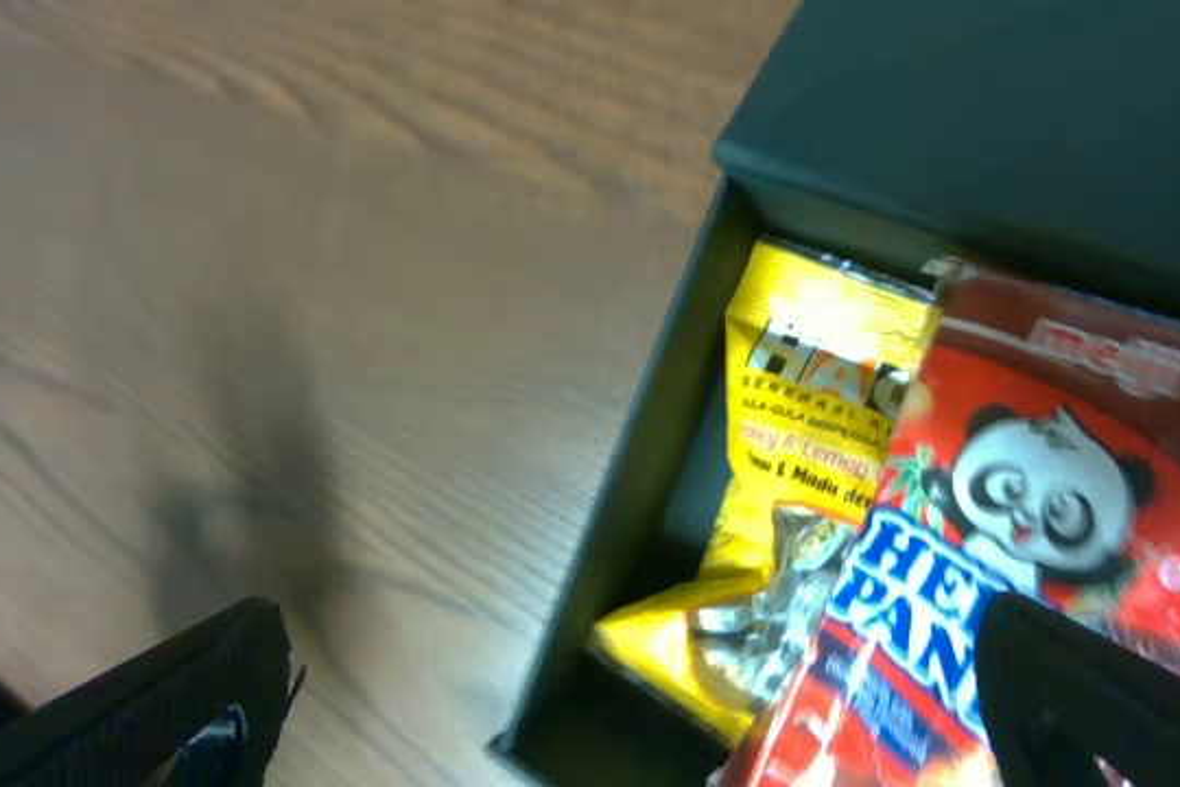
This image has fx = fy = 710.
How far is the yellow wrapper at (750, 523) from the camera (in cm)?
21.9
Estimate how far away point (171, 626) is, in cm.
37.4
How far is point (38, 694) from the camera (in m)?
0.42
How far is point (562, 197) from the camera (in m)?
0.28
